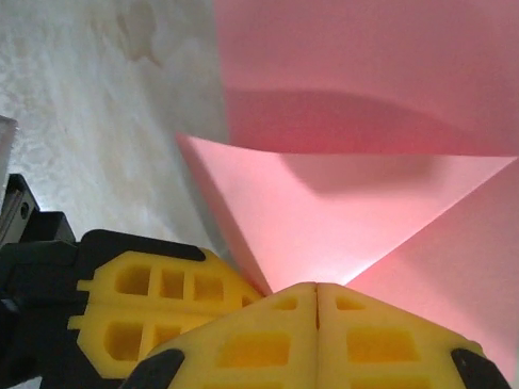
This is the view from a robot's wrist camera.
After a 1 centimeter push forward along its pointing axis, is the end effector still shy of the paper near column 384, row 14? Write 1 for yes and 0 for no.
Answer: 1
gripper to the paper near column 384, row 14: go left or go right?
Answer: Right
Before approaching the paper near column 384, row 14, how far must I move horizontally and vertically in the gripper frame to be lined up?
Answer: Right by 1.5 cm, up by 5.9 cm
